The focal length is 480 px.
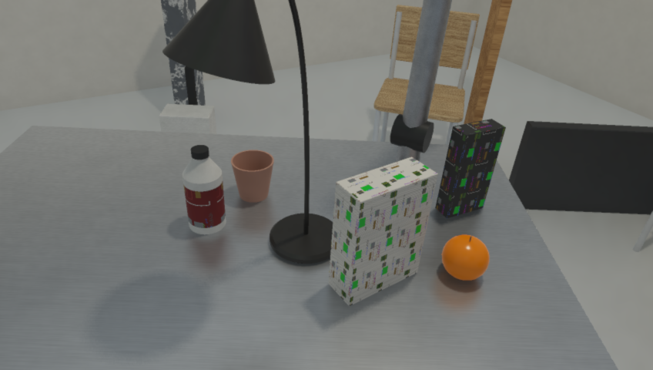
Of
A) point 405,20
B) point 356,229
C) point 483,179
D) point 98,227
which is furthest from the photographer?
point 405,20

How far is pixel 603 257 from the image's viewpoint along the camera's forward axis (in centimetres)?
220.7

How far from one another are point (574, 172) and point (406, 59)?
3.376 ft

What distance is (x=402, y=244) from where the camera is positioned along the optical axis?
0.756 metres

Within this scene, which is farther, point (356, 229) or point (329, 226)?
point (329, 226)

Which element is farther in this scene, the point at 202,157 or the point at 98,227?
the point at 98,227

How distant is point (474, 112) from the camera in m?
2.603

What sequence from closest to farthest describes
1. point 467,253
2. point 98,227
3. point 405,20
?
point 467,253 → point 98,227 → point 405,20

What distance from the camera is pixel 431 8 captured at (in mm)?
795

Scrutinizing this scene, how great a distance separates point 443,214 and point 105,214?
66.0cm

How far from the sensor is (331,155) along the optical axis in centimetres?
115.0

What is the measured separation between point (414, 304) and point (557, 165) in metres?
1.882

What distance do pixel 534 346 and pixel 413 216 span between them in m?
0.258

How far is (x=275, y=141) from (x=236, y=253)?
417 mm

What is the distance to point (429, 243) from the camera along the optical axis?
895 millimetres

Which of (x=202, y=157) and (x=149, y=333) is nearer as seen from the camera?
(x=149, y=333)

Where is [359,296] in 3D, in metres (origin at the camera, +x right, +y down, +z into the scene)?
(0.052, 0.175, 0.757)

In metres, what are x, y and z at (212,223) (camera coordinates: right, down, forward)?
(-0.207, 0.069, 0.875)

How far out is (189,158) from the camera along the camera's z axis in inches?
43.51

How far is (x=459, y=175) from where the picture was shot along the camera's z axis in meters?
0.908

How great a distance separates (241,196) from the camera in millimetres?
976

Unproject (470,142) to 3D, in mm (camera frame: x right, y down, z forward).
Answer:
(263, -76, 874)

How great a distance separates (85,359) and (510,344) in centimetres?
60.1
